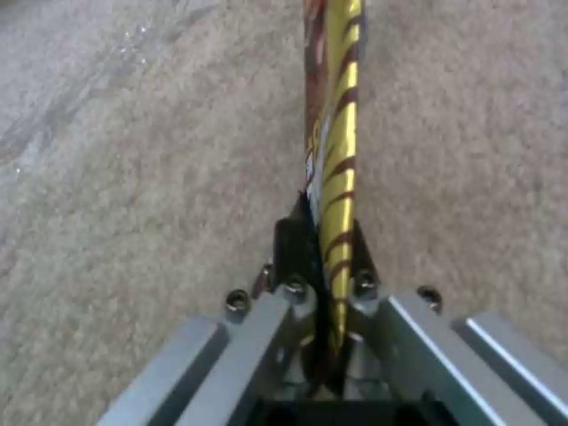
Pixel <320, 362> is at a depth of 0.099m.
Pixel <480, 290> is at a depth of 0.112m.
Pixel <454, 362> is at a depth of 0.062m.
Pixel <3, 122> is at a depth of 0.200m.
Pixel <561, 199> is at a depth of 0.119m.
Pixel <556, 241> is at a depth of 0.113m.
